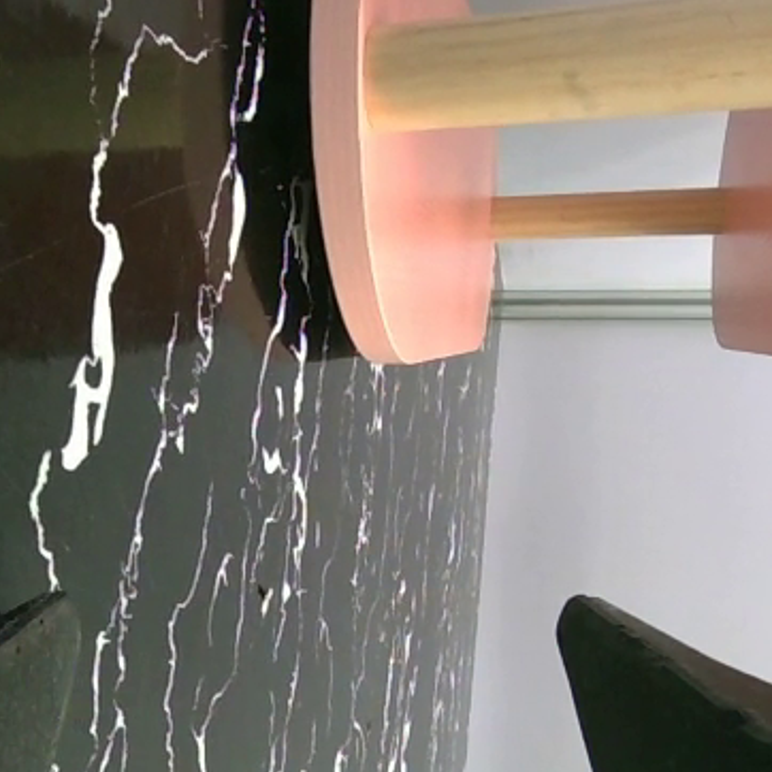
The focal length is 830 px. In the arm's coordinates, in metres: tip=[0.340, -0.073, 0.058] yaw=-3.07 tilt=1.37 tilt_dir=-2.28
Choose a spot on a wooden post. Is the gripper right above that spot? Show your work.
Wooden post: pixel (713, 50)
Spot straight below the gripper: (60, 597)
Offset right in the image ≈ 0.103 m
Offset up in the image ≈ 0.134 m
Image right, in the arm's axes = (cos(yaw), sin(yaw)) = (cos(-3.07), sin(-3.07)) = (-0.997, -0.072)
Image up, in the arm's axes = (-sin(yaw), cos(yaw)) = (0.072, -0.997)
Move = offset right × image right + offset up × image up = 0.103 × (-0.997, -0.072) + 0.134 × (0.072, -0.997) = (-0.093, -0.141) m
Goal = tip + move = (0.340, -0.073) + (-0.093, -0.141) = (0.247, -0.214) m
Distance to move = √((-0.093)² + (-0.141)²) = 0.169 m
Lined up (within 0.02 m)? 0.169 ≥ 0.02, so no
